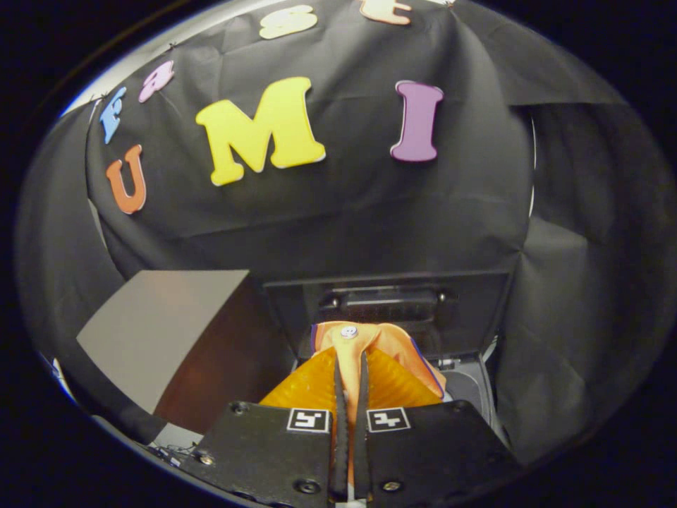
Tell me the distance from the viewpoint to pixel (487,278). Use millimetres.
Approximately 263 millimetres.
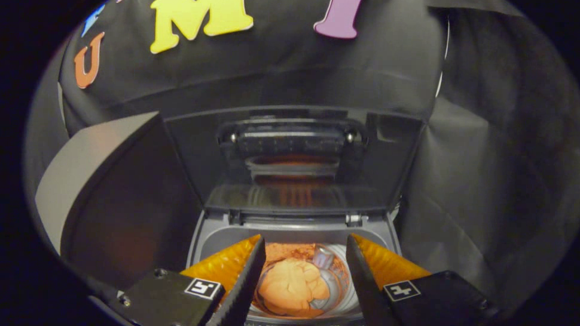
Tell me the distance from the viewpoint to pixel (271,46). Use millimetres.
Approximately 462 millimetres.
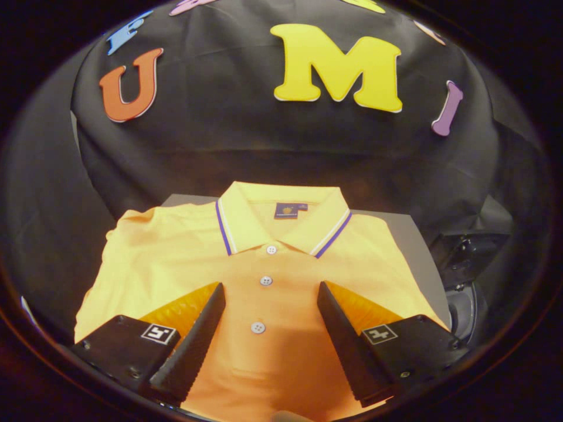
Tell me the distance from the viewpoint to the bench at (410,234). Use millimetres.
Approximately 174 millimetres.
